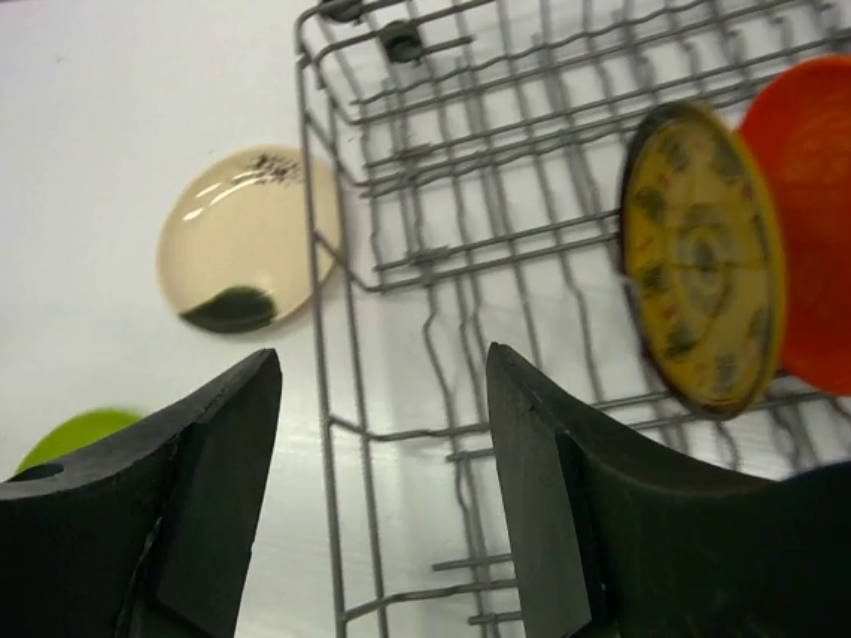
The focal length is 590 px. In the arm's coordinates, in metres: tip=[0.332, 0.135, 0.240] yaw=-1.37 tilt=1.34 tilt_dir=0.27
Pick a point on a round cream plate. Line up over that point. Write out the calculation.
Round cream plate: at (233, 242)
Where the gripper would land: (509, 477)
Offset right in the image ≈ -0.188 m
Offset up in the image ≈ 0.176 m
Image right, in the arm's axes = (cos(yaw), sin(yaw)) = (cos(-1.37), sin(-1.37)) = (0.199, -0.980)
Image up, in the arm's axes = (-sin(yaw), cos(yaw)) = (0.980, 0.199)
Move = offset right * image right + offset up * image up = -0.188 * (0.199, -0.980) + 0.176 * (0.980, 0.199) = (0.135, 0.219) m
New position = tip + move = (0.332, 0.135) + (0.135, 0.219) = (0.467, 0.354) m
Length of the move = sqrt(0.135^2 + 0.219^2) = 0.257 m
Lined up to begin with (within 0.02 m)? 0.257 >= 0.02, so no
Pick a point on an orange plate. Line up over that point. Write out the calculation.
Orange plate: at (810, 127)
Where the gripper would land: (509, 477)
Offset right in the image ≈ 0.163 m
Offset up in the image ≈ 0.130 m
Image right, in the arm's axes = (cos(yaw), sin(yaw)) = (cos(-1.37), sin(-1.37)) = (0.199, -0.980)
Image up, in the arm's axes = (-sin(yaw), cos(yaw)) = (0.980, 0.199)
Move = offset right * image right + offset up * image up = 0.163 * (0.199, -0.980) + 0.130 * (0.980, 0.199) = (0.160, -0.134) m
New position = tip + move = (0.332, 0.135) + (0.160, -0.134) = (0.492, 0.001) m
Length of the move = sqrt(0.160^2 + (-0.134)^2) = 0.209 m
Lined up to begin with (within 0.02 m)? 0.209 >= 0.02, so no
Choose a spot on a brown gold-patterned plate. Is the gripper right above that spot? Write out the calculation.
Brown gold-patterned plate: at (704, 261)
Where the gripper would land: (509, 477)
Offset right in the image ≈ 0.111 m
Offset up in the image ≈ 0.084 m
Image right, in the arm's axes = (cos(yaw), sin(yaw)) = (cos(-1.37), sin(-1.37)) = (0.199, -0.980)
Image up, in the arm's axes = (-sin(yaw), cos(yaw)) = (0.980, 0.199)
Move = offset right * image right + offset up * image up = 0.111 * (0.199, -0.980) + 0.084 * (0.980, 0.199) = (0.104, -0.092) m
New position = tip + move = (0.332, 0.135) + (0.104, -0.092) = (0.436, 0.043) m
Length of the move = sqrt(0.104^2 + (-0.092)^2) = 0.139 m
Lined up (within 0.02 m)? 0.139 >= 0.02, so no
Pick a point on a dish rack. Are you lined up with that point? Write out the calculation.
Dish rack: at (479, 87)
Where the gripper would land: (509, 477)
Offset right in the image ≈ 0.006 m (as if seen from straight overhead; perspective puts the point's pixel left of the landing spot)
Offset up in the image ≈ 0.268 m
Image right, in the arm's axes = (cos(yaw), sin(yaw)) = (cos(-1.37), sin(-1.37)) = (0.199, -0.980)
Image up, in the arm's axes = (-sin(yaw), cos(yaw)) = (0.980, 0.199)
Move = offset right * image right + offset up * image up = 0.006 * (0.199, -0.980) + 0.268 * (0.980, 0.199) = (0.264, 0.047) m
New position = tip + move = (0.332, 0.135) + (0.264, 0.047) = (0.596, 0.182) m
Length of the move = sqrt(0.264^2 + 0.047^2) = 0.268 m
Lined up (within 0.02 m)? 0.268 >= 0.02, so no
